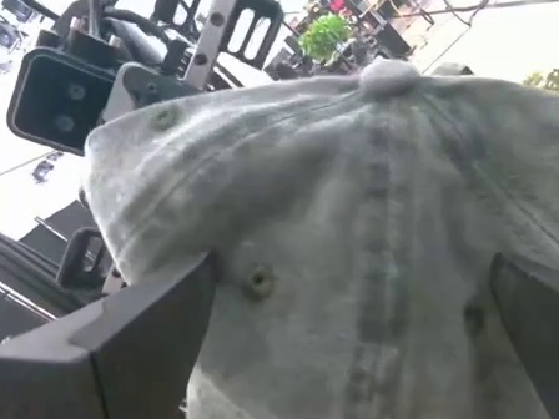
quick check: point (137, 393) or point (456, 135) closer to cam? Closer: point (137, 393)
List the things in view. A gray cap, dark gripper fingers, black mechanical parts with cables, and some green foliage in the background.
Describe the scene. A worn-looking gray fabric cap fills much of the view, with dark gripper fingers on either side of it. Behind it are black mechanical parts, cables and a bit of greenery against a bright, cluttered background.
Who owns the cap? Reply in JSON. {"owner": null, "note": "can't tell from the photo"}
